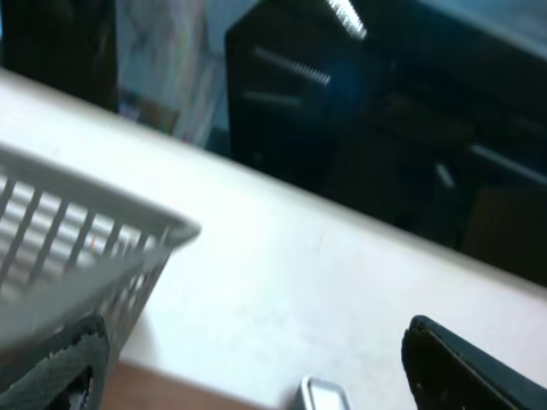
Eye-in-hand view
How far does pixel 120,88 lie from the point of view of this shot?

Roughly 58.6cm.

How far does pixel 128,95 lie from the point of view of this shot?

Roughly 58.9cm.

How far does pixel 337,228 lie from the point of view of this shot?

Roughly 65.3cm.

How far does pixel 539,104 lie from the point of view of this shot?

Roughly 68.1cm.

